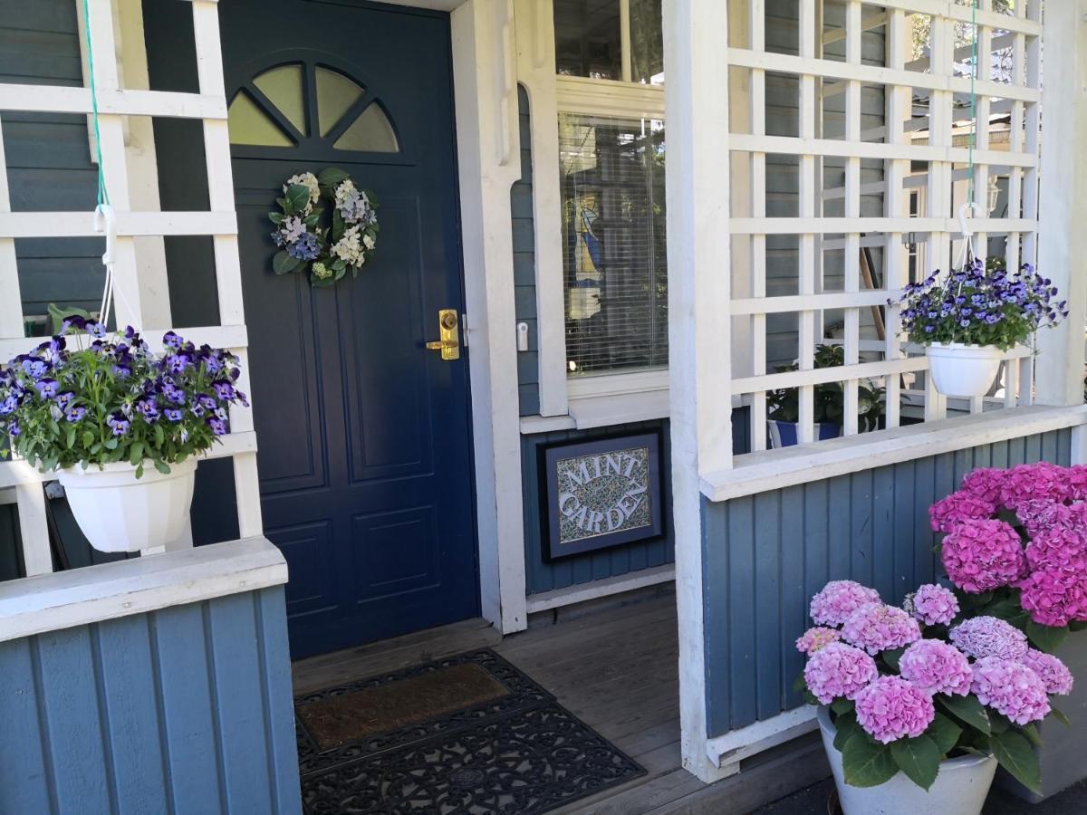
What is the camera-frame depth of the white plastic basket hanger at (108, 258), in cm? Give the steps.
Opposite edges: (105, 202), (105, 326)
True size across the line of sight ~ 21.8 cm
Size in the image = 326 - 202 = 124 px
Focal length ~ 850 px
Distance from the camera = focal length * true size / size in the image = 850 * 21.8 / 124 = 149.4 cm
